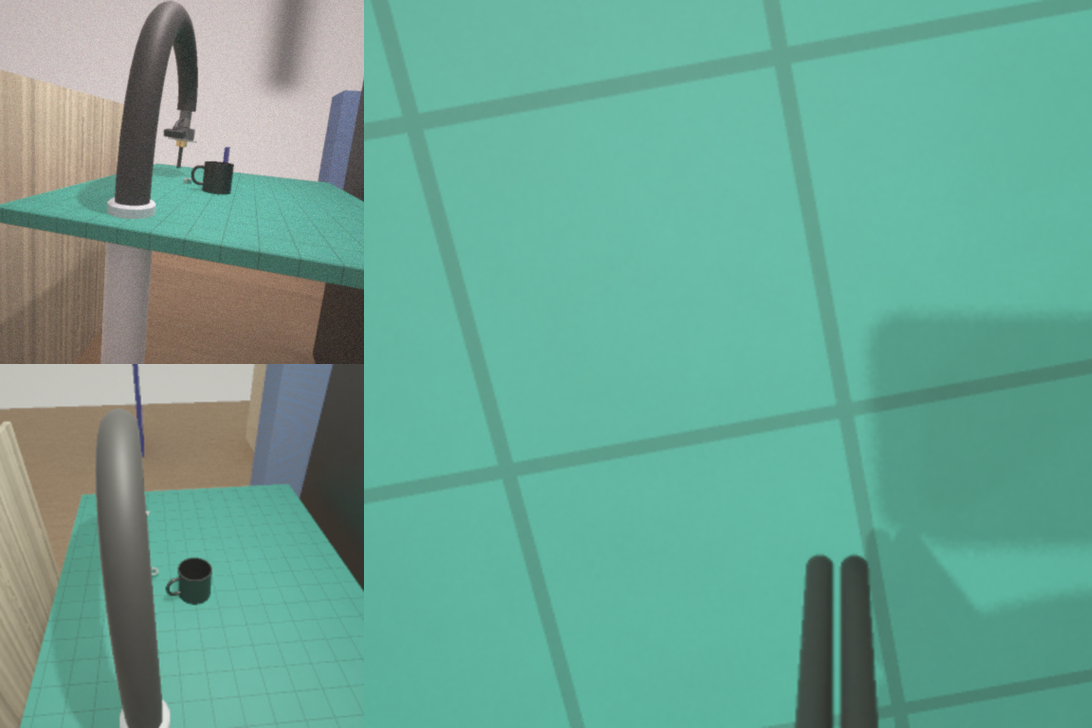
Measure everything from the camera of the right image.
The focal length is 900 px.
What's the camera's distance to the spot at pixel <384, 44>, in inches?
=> 5.4 inches
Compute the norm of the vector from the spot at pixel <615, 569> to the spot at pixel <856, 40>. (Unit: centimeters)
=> 9.3 centimeters
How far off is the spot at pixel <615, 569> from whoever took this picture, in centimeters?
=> 15.3 centimeters
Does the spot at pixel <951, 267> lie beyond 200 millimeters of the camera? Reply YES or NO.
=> NO
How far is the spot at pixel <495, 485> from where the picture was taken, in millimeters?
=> 151 millimeters
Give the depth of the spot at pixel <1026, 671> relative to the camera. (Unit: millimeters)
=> 152 millimeters
